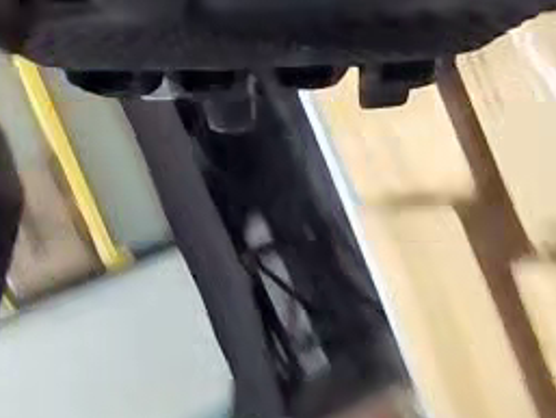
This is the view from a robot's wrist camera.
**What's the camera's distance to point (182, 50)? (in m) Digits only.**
0.074

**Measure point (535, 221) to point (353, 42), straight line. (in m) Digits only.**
0.401

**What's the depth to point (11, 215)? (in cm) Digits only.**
7.0

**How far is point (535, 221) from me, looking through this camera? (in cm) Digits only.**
44.3

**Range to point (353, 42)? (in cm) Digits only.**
7.5

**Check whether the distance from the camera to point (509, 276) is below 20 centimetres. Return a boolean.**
False

